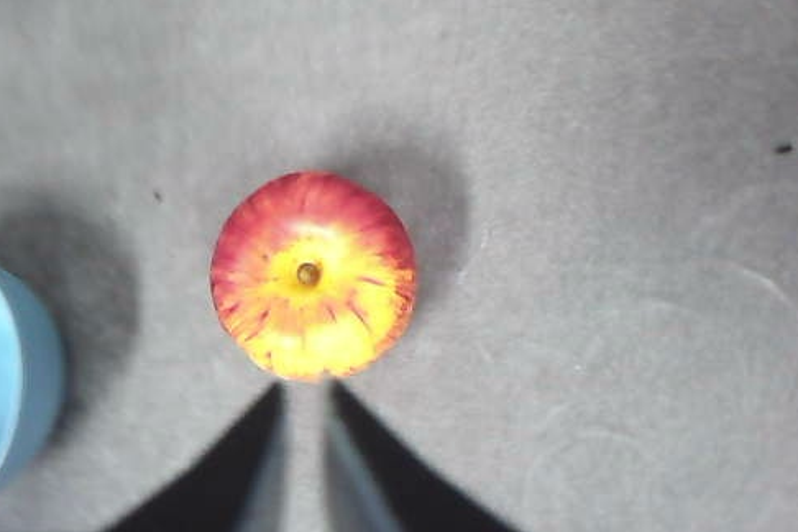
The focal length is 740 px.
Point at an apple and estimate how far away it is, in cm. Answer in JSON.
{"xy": [314, 275], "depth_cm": 25.1}
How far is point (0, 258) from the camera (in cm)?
37.9
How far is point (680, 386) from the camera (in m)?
0.259
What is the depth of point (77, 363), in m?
0.354
